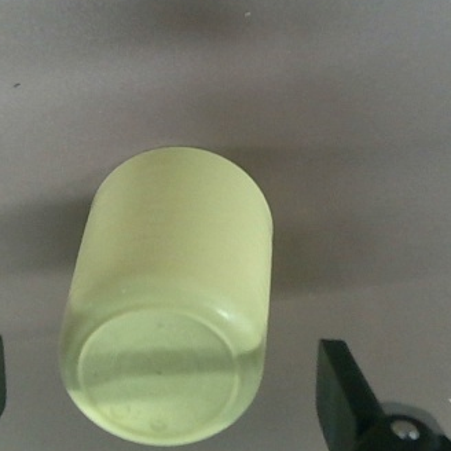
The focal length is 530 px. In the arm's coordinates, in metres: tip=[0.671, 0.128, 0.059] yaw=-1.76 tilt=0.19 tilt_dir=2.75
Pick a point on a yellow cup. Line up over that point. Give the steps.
Yellow cup: at (168, 300)
Where the gripper would land: (166, 351)
Offset right in the image ≈ 0.004 m
Offset up in the image ≈ 0.032 m
Image right, in the arm's axes = (cos(yaw), sin(yaw)) = (cos(-1.76), sin(-1.76)) = (-0.188, -0.982)
Image up, in the arm's axes = (-sin(yaw), cos(yaw)) = (0.982, -0.188)
Move = offset right * image right + offset up * image up = 0.004 * (-0.188, -0.982) + 0.032 * (0.982, -0.188) = (0.031, -0.010) m
New position = tip + move = (0.671, 0.128) + (0.031, -0.010) = (0.702, 0.118) m
Length of the move = sqrt(0.031^2 + (-0.010)^2) = 0.033 m
Lined up already (within 0.02 m)? 0.033 >= 0.02, so no
